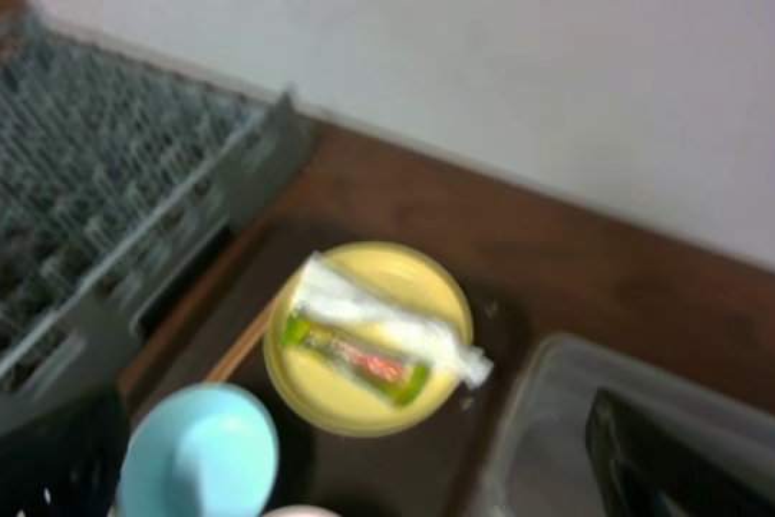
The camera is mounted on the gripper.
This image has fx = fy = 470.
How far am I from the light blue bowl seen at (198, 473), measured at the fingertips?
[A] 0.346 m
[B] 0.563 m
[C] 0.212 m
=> [A]
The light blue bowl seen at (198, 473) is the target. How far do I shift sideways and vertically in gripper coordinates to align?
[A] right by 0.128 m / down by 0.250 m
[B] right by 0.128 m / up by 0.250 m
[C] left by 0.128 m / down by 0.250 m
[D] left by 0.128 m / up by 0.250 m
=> [C]
